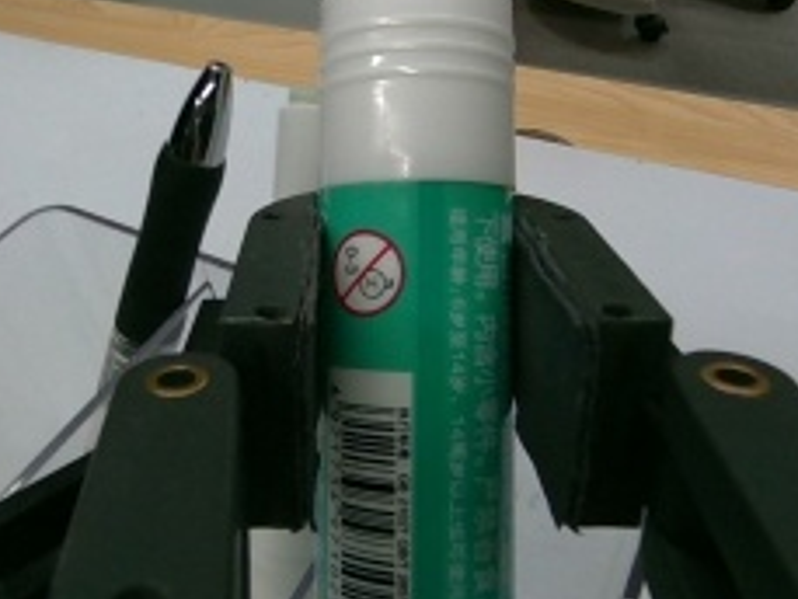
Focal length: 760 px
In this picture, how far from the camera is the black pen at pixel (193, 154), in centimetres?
12.5 cm.

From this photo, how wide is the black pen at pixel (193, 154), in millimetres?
10 mm.

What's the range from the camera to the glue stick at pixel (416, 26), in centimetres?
7.8 cm.

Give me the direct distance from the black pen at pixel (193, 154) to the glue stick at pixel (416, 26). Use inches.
2.3 in.

